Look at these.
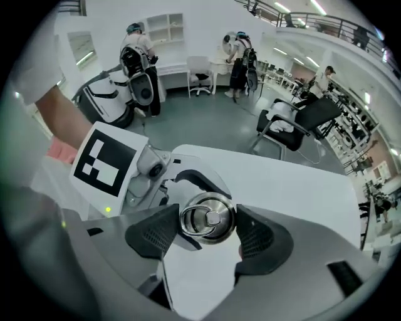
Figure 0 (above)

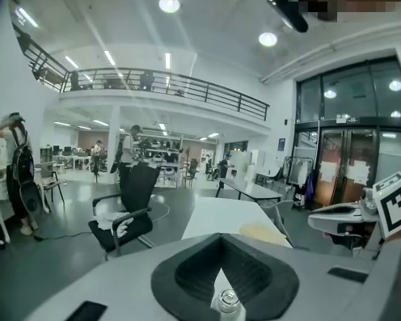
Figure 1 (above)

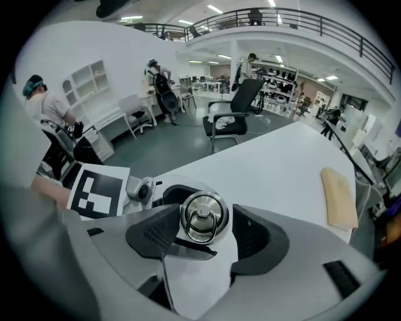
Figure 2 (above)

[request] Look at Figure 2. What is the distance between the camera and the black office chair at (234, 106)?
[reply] roughly 117.6 cm
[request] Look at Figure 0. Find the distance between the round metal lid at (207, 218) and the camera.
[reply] roughly 8.3 cm
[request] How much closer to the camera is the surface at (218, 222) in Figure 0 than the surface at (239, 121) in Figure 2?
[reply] 106.1 cm
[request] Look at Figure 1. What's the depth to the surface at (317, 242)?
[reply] roughly 143.2 cm
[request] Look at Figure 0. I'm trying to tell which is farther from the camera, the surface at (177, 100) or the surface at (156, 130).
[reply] the surface at (177, 100)
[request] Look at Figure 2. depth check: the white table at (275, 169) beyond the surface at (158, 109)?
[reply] no
